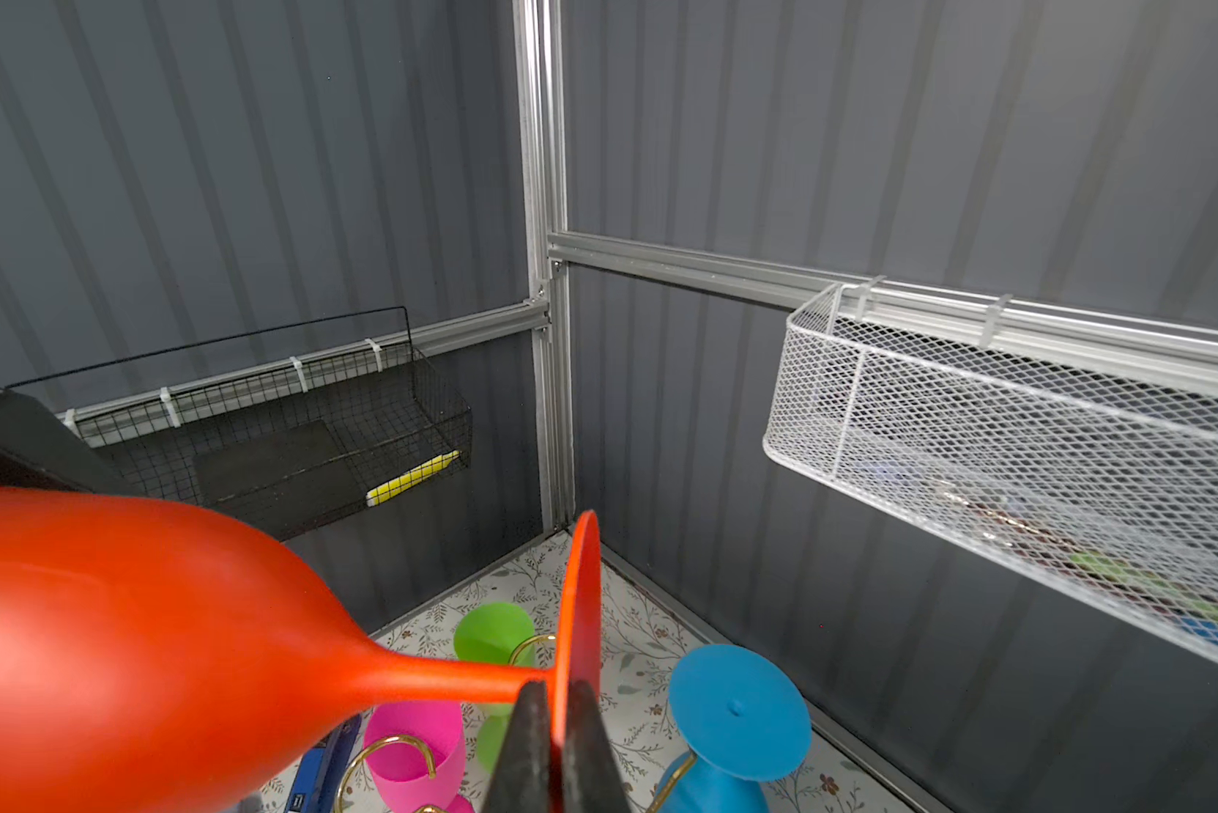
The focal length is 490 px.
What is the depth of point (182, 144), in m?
0.460
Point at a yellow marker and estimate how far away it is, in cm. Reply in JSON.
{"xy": [400, 484], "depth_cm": 54.5}
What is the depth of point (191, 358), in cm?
51.4
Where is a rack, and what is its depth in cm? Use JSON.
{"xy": [1104, 481], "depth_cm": 27.4}
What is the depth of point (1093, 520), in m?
0.292
